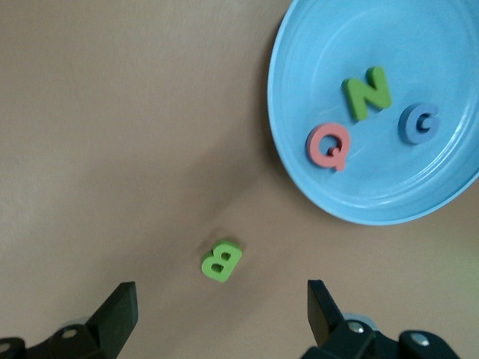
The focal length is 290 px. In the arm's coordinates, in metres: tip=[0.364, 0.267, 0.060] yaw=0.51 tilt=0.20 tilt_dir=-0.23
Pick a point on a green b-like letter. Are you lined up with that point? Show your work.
Green b-like letter: at (218, 263)
Where the gripper would land: (213, 235)
Offset right in the picture ≈ 0.003 m
Offset up in the picture ≈ -0.020 m
Picture right, in the arm's axes = (cos(yaw), sin(yaw)) = (cos(0.51), sin(0.51)) = (0.873, 0.488)
Picture up, in the arm's axes = (-sin(yaw), cos(yaw)) = (-0.488, 0.873)
Move = offset right × picture right + offset up × picture up = 0.003 × (0.873, 0.488) + (-0.020) × (-0.488, 0.873) = (0.012, -0.016) m
New position = tip + move = (0.364, 0.267) + (0.012, -0.016) = (0.376, 0.251) m
Distance to move = √(0.012² + (-0.016)²) = 0.02000 m
Lined up (within 0.02 m)? 0.02000 ≥ 0.02, so no
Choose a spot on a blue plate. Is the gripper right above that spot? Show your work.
Blue plate: at (394, 181)
Where the gripper would land: (213, 235)
Offset right in the picture ≈ 0.150 m
Offset up in the picture ≈ 0.037 m
Picture right, in the arm's axes = (cos(yaw), sin(yaw)) = (cos(0.51), sin(0.51)) = (0.873, 0.488)
Picture up, in the arm's axes = (-sin(yaw), cos(yaw)) = (-0.488, 0.873)
Move = offset right × picture right + offset up × picture up = 0.150 × (0.873, 0.488) + 0.037 × (-0.488, 0.873) = (0.113, 0.106) m
New position = tip + move = (0.364, 0.267) + (0.113, 0.106) = (0.477, 0.373) m
Distance to move = √(0.113² + 0.106²) = 0.155 m
Lined up (within 0.02 m)? 0.155 ≥ 0.02, so no
